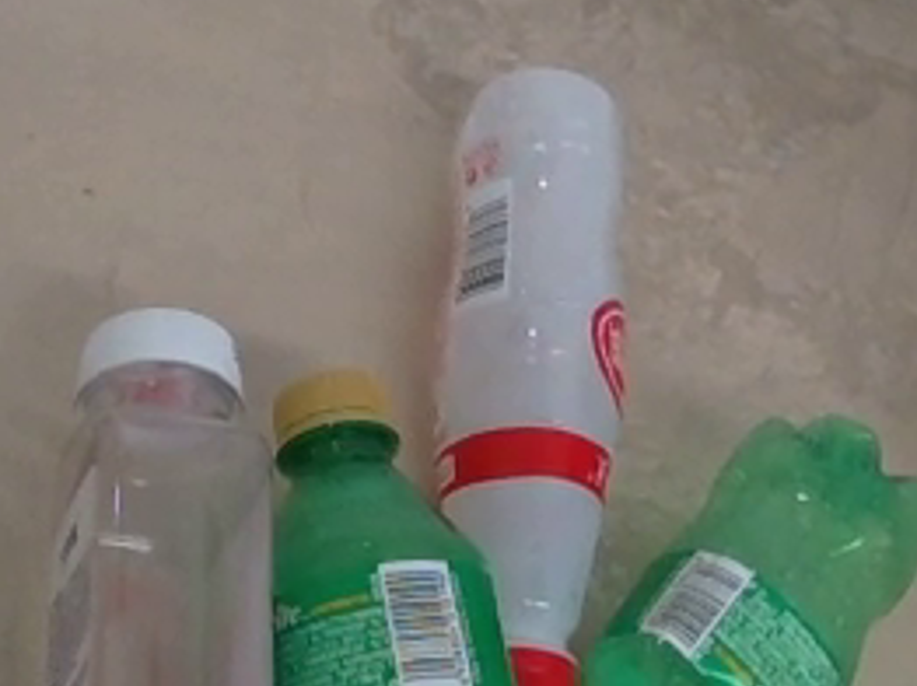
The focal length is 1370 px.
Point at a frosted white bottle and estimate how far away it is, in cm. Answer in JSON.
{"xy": [533, 316], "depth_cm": 38.5}
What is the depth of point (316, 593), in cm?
30.5
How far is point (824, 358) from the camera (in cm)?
50.1
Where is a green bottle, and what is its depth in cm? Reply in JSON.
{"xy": [719, 670], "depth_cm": 33.6}
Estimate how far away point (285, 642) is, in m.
0.30
